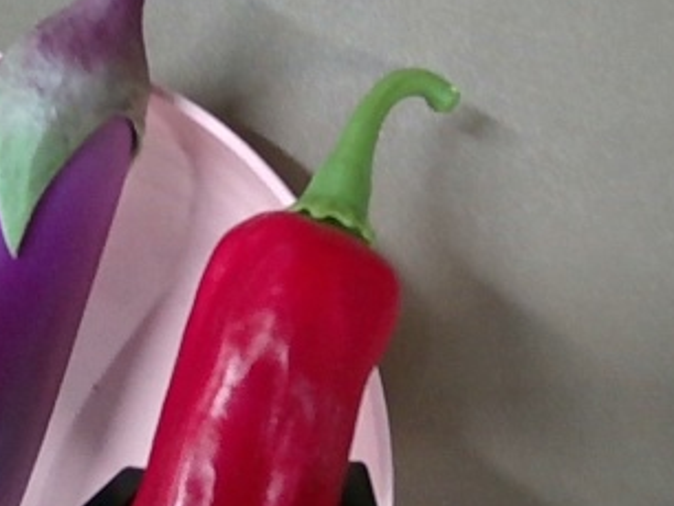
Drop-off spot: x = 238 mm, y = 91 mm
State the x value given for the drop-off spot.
238 mm
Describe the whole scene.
A shiny red pepper with a curved green stem is in the foreground, with dark gripper tips showing on either side of it at the bottom edge. A purple eggplant lies to the left over a pink plate. The surface around the plate is plain and greyish.
I'd like to know which is nearer the camera: point 172,256 or the red chili pepper at 261,390. Format: JSON
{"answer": "red chili pepper at 261,390"}
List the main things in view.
Red pepper, purple eggplant, pink plate, dark gripper tips
Which of point 595,75 and point 230,265 is at the front, depth-wise? Format: JSON
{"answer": "point 230,265"}
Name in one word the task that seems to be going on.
Grasping
